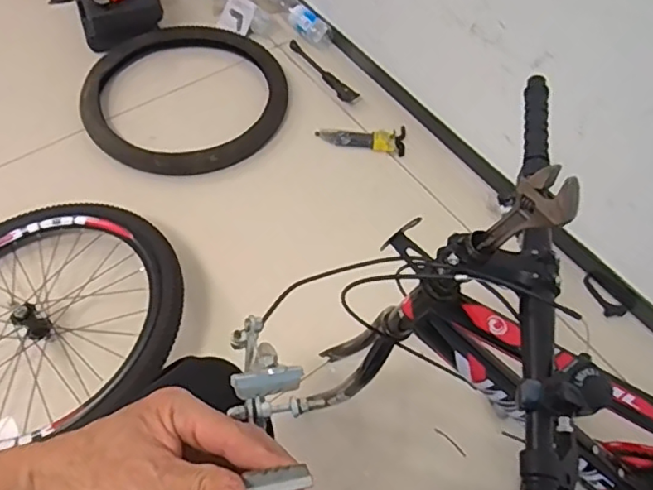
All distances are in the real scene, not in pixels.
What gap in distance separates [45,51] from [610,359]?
174.8 centimetres

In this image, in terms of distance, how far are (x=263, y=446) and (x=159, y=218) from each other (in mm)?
986

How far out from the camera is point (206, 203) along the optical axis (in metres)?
1.232

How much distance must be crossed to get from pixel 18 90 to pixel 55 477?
1.799 meters

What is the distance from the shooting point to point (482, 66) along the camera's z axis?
1.091m

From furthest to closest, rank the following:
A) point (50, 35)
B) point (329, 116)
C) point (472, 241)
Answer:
point (50, 35)
point (329, 116)
point (472, 241)

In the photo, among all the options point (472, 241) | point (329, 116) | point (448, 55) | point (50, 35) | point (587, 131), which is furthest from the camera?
point (50, 35)

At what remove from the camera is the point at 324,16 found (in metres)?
1.479

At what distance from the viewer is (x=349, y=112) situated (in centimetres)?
136.2

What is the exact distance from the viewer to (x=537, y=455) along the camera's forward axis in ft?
1.487

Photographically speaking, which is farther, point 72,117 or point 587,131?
point 72,117

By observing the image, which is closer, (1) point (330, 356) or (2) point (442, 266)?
(2) point (442, 266)

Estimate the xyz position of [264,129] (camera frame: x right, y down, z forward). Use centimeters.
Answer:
(-14.1, -26.4, 129.8)

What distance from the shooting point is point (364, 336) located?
0.896 meters

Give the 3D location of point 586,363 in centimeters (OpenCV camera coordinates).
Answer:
(21.9, 10.0, 48.0)

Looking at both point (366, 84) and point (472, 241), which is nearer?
point (472, 241)

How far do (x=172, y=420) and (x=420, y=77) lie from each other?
1083 millimetres

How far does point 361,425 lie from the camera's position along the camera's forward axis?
1.017 m

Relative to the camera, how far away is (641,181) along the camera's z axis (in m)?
0.972

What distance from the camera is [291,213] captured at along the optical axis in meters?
1.236

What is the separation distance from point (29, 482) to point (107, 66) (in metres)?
1.278

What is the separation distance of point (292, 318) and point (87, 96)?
75.6 cm

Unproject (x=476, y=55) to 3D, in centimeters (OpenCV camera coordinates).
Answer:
(28.8, -36.6, 109.5)
